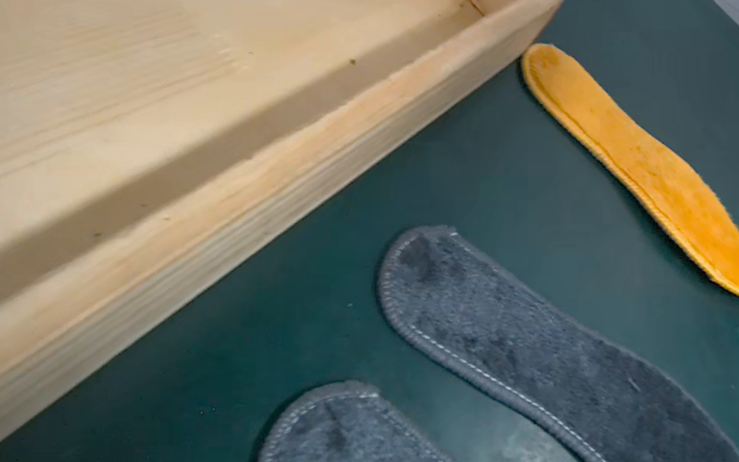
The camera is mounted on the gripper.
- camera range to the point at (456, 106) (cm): 32.1
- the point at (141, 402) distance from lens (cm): 20.2
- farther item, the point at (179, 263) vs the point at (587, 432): point at (587, 432)
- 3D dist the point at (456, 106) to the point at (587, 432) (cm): 19.2
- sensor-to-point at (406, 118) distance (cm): 25.5
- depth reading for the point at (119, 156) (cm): 23.4
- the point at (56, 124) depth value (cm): 23.1
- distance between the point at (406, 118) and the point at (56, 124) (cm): 14.1
